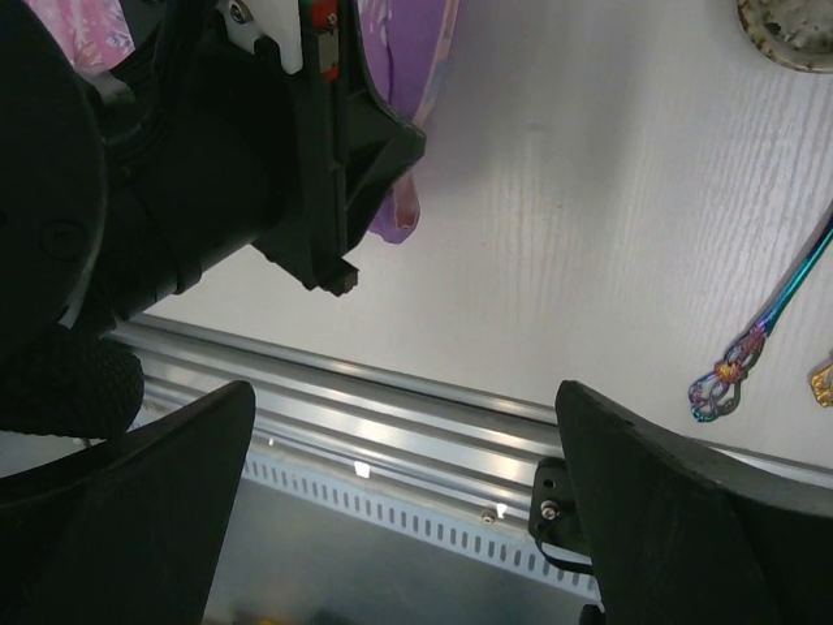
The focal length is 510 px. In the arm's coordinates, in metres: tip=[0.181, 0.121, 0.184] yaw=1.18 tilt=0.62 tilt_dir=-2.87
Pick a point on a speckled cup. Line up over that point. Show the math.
Speckled cup: at (788, 26)
Where the gripper would land: (527, 247)
Error right in the image ≈ 0.101 m
Error up in the image ≈ 0.110 m
Image right, in the arm's axes = (cos(yaw), sin(yaw)) = (cos(1.18), sin(1.18)) = (0.381, 0.925)
Image up, in the arm's axes = (-sin(yaw), cos(yaw)) = (-0.925, 0.381)
Move = error right * image right + error up * image up = 0.101 * (0.381, 0.925) + 0.110 * (-0.925, 0.381) = (-0.063, 0.135) m
Goal = tip + move = (0.181, 0.121) + (-0.063, 0.135) = (0.118, 0.256) m
Length of the move = sqrt((-0.063)^2 + 0.135^2) = 0.149 m
Already lined up (within 0.02 m)? 0.149 >= 0.02, so no
